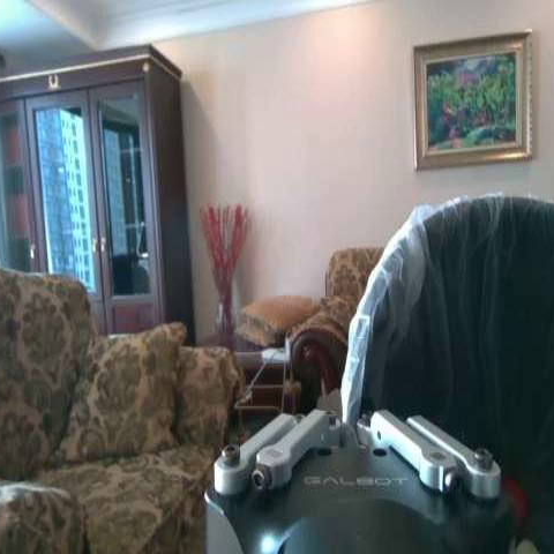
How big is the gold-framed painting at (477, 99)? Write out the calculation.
Real span ≈ 76.5 cm
Edge pixels: (416, 101), (531, 99)
Apparent span = sqrt((531 - 416)^2 + (101 - 99)^2) = 115 px
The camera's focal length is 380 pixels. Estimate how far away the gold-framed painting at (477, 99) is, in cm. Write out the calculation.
Distance from the camera = focal length * real span / apparent span = 380 * 76.5 / 115 = 252.8 cm
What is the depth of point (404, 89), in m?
2.661
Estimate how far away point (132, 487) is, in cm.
111.5
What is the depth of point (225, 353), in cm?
154.9
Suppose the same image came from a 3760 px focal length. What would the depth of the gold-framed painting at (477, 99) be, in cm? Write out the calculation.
Distance from the camera = focal length * real span / apparent span = 3760 * 76.5 / 115 = 2501.2 cm
